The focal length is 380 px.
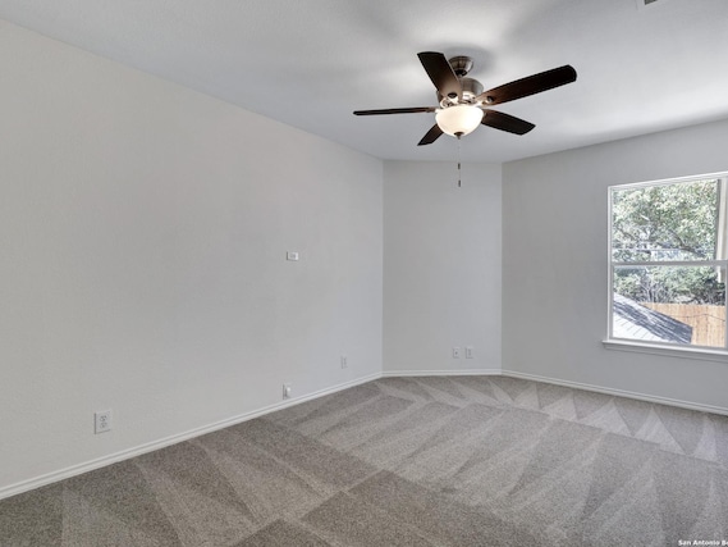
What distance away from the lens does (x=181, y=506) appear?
199cm

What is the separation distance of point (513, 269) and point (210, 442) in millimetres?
3507

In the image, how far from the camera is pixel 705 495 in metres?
2.00

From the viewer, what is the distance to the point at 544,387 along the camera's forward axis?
13.0 ft

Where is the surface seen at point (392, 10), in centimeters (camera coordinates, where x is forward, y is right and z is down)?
(188, 14, -129)

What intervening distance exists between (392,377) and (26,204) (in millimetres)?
3458

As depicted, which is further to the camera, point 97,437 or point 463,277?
point 463,277

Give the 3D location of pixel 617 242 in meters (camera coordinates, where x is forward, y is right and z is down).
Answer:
(3.75, 2.54, -0.31)

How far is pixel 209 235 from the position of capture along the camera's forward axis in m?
2.92

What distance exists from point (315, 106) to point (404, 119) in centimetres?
75

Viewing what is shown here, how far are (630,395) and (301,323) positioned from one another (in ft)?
10.5

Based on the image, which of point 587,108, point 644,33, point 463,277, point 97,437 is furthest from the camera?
point 463,277

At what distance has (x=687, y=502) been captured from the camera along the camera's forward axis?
1930 mm

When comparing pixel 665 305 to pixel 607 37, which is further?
pixel 665 305

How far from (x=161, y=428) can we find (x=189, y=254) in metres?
1.21

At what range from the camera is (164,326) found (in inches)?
105

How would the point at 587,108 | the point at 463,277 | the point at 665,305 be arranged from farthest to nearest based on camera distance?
the point at 463,277
the point at 665,305
the point at 587,108

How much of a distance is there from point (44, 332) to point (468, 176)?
4.05 metres

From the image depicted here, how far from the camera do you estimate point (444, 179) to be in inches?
175

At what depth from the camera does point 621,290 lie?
147 inches

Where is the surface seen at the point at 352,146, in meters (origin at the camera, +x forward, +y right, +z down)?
(3.99, -0.11, -1.32)

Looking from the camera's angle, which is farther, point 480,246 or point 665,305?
point 480,246

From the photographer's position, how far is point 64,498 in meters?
2.07
